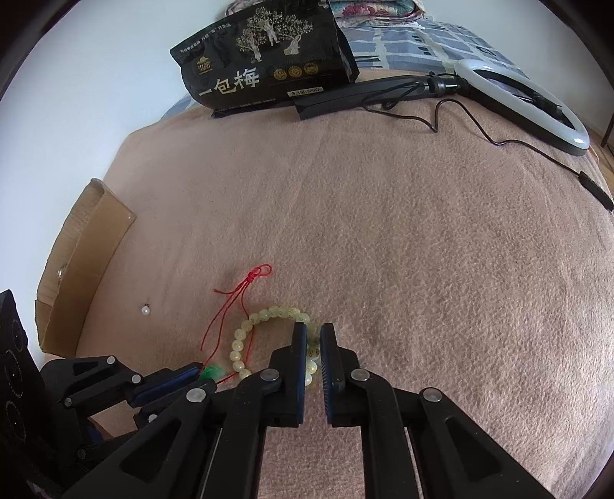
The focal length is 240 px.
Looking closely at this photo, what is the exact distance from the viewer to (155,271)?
0.200 meters

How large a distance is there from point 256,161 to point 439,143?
183 mm

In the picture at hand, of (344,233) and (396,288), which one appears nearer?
(396,288)

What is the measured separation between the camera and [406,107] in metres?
0.206

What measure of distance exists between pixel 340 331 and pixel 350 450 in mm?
75

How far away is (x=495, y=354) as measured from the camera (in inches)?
3.99

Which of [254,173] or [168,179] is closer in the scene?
[254,173]

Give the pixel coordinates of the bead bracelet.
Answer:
(246, 330)

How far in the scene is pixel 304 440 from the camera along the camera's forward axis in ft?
0.370

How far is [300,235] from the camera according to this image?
171mm

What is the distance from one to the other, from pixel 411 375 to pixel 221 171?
25.4cm

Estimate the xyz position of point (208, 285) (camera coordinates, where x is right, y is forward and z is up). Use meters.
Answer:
(-0.079, 0.175, -0.015)

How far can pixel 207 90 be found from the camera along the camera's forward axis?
249 millimetres

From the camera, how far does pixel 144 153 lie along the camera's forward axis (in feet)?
1.139

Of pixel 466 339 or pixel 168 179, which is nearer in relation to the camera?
pixel 466 339

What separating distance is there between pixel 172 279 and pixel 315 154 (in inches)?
6.88

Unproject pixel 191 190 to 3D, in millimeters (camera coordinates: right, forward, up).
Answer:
(-133, 235, 87)

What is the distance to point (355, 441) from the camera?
10.6 centimetres
